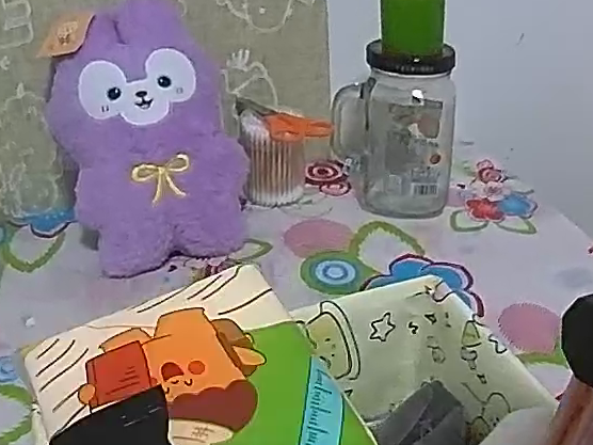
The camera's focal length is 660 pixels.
Estimate how far from the lens the purple plush is. Report lengths in millimetres. A rough figure will do. Leave out the unit. -> 470
The purple plush width? Report lengths in millimetres. A rough figure will do. Leave out the unit. -> 119
Need depth of the green lid from the camera. Report lengths in millimetres. A rough figure will do. Leave out the unit. -> 449
